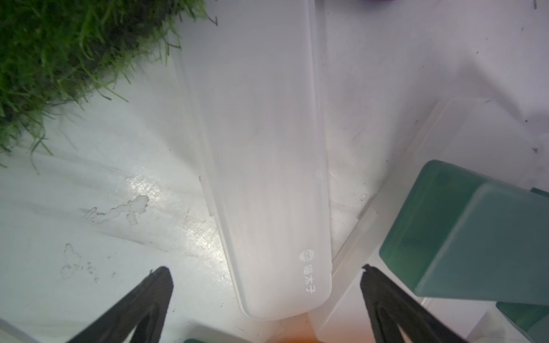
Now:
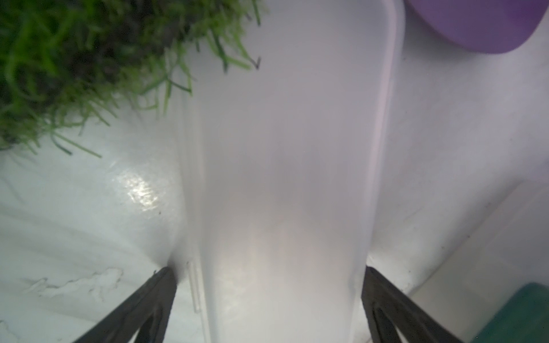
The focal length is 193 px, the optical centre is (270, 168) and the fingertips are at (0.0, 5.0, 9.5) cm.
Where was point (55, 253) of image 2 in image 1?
[101, 187]
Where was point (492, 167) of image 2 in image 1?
[411, 90]
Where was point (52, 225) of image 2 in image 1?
[98, 165]
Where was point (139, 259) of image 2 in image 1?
[160, 187]
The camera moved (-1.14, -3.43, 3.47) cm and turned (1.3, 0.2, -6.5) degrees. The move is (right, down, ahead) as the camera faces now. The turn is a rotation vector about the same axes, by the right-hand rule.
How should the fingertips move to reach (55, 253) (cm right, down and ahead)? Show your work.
Same point in image 1: (101, 187)
Lens distortion: small
With the camera's turn undone = (101, 187) rotated by (-1.3, -0.2, 6.5) degrees = (98, 172)
Shift in y = 172 − 253 = -81 px
Pixels from centre = 172 − 168 = 4 px
Depth = (focal length × move down − pixels from centre × move ahead) / shift = (193 × (-3.43) − 4 × 3.47) / (-81) = (-661.99 − 13.88) / (-81) = -675.87 / (-81) = 8.3 cm
Right of the camera ≈ -9.2 cm
Down from the camera ≈ 3.5 cm
From the fingertips = (right, down, depth) − fingertips = (-9.2, 3.5, 8.3) − (0.0, 5.0, 9.5) = (-9.2, -1.5, -1.2) cm
Would closing now pinch that exact spot? no
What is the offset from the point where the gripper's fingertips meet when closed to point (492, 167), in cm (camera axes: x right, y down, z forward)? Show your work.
Same point in image 1: (411, 90)
Lens distortion: small
With the camera's turn undone = (411, 90) rotated by (-1.3, -0.2, 6.5) degrees = (416, 111)
Shift in x = 416 − 492 = -76 px
Pixels from centre = 416 − 270 = 146 px
Depth = (focal length × move right − pixels from centre × move ahead) / shift = (193 × (-1.14) − 146 × 3.47) / (-76) = (-220.02 − 506.62) / (-76) = -726.64 / (-76) = 9.6 cm
Right of the camera = (x − centre x) × depth / focal length = (492 − 270) × 9.6 / 193 = 11.0 cm
Down from the camera = (y − centre y) × depth / focal length = (167 − 168) × 9.6 / 193 = 0.0 cm
From the fingertips = (right, down, depth) − fingertips = (11.0, 0.0, 9.6) − (0.0, 5.0, 9.5) = (11.0, -5.0, 0.1) cm
Would closing now pinch that exact spot? no
